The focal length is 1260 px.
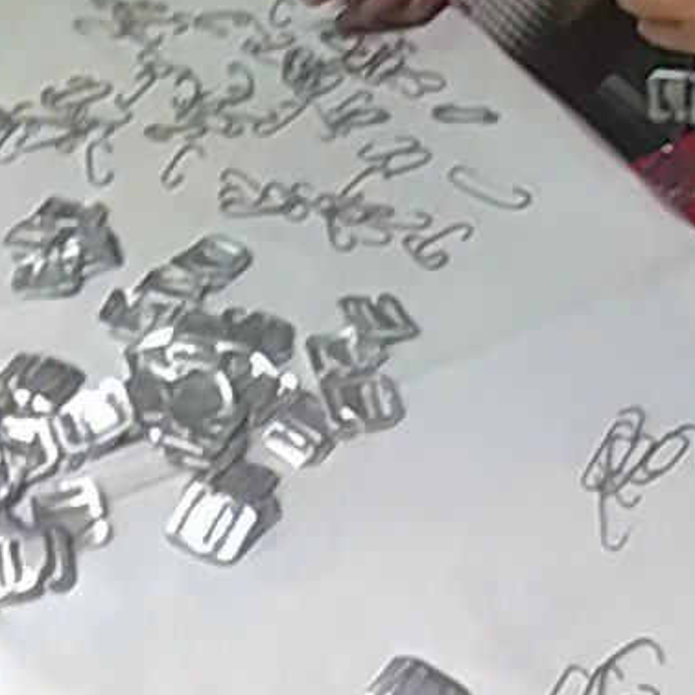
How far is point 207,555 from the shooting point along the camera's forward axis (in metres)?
0.539

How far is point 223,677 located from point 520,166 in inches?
13.60

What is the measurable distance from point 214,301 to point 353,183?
11.4 cm

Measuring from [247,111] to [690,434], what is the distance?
34.9 centimetres

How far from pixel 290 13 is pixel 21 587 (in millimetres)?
452

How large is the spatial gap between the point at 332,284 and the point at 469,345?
83mm

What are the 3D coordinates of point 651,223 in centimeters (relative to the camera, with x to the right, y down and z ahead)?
(16.0, -6.5, 66.3)

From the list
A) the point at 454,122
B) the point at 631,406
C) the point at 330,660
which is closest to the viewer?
the point at 330,660

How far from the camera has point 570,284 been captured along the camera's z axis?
0.630 metres

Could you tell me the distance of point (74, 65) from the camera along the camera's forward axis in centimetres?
81.5

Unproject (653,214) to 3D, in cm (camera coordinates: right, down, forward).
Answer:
(16.3, -7.0, 67.1)

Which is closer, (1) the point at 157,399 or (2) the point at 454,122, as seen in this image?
(1) the point at 157,399

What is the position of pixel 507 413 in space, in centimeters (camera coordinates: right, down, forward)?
(7.5, 3.1, 58.4)

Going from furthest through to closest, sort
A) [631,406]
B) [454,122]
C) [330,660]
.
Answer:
[454,122], [631,406], [330,660]

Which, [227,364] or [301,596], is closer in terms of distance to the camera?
[301,596]

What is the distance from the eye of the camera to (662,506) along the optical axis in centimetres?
53.8

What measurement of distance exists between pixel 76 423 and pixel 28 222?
15.3 centimetres

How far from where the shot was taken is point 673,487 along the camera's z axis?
0.544m

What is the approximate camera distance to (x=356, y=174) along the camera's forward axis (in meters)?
0.718

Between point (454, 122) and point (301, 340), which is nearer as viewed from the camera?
point (301, 340)

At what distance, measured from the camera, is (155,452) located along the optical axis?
57.4cm

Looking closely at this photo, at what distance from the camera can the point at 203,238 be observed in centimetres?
68.8

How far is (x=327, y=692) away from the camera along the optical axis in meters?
0.492
